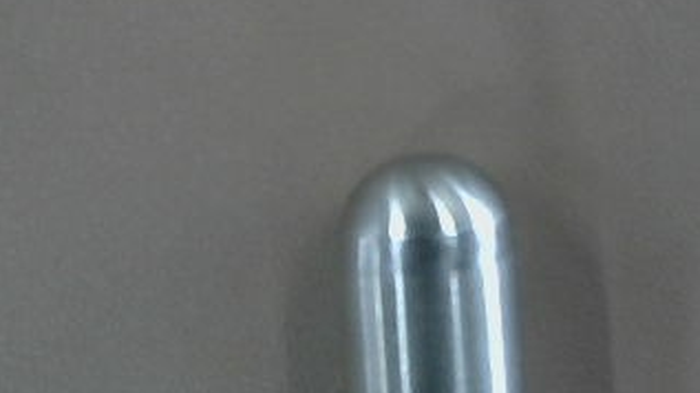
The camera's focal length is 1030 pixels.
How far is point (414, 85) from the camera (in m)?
0.15
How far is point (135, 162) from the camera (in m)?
0.15
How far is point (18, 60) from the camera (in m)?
0.15
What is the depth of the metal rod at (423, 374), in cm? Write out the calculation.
Real size ≈ 2.4 cm
Endpoints: (352, 378), (518, 371)
Size in pixels = sqrt((518 - 352)^2 + (378 - 371)^2) = 166 px
Distance = focal length * real size / size in pixels = 1030 * 2.4 / 166 = 14.9 cm
